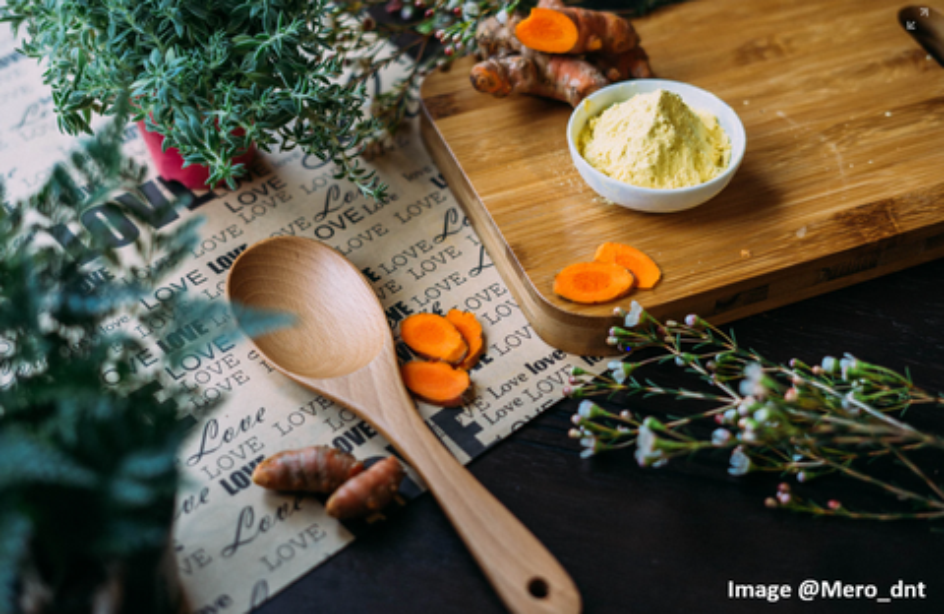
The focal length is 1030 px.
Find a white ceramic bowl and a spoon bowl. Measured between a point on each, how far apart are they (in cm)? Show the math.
White ceramic bowl: pixel (653, 193), depth ≈ 47.5 cm
Spoon bowl: pixel (303, 298), depth ≈ 47.3 cm
Offset across the image ≈ 16.9 cm
Depth offset = 47.5 - 47.3 = 0.2 cm
Total distance = √(offset across the image² + depth offset²) = √(16.9² + 0.2²) = 16.9 cm
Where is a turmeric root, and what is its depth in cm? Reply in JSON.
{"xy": [547, 67], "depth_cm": 53.1}
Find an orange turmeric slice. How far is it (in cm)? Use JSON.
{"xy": [592, 282], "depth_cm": 46.7}
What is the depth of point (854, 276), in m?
0.495
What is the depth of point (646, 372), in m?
0.466
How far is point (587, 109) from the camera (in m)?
0.512
